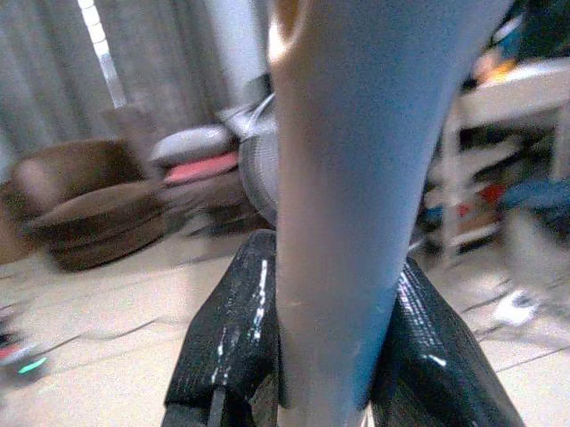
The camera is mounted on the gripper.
d(the spot at pixel (352, 399), the spot at pixel (381, 362)) (centimeters): 1.1
the spot at pixel (404, 235) depth value (centimeters): 5.6
viewer distance to the spot at pixel (352, 399) (centimeters): 6.8
the spot at pixel (264, 323) depth from viewpoint (centimeters): 6.1
the spot at pixel (351, 352) depth from viewpoint (centimeters): 6.0
the spot at pixel (351, 352)–the spot at pixel (216, 298) distance (centimeters): 2.5
the spot at pixel (297, 403) camera range (centimeters): 6.9
the spot at pixel (216, 298) camera depth (centimeters): 6.6
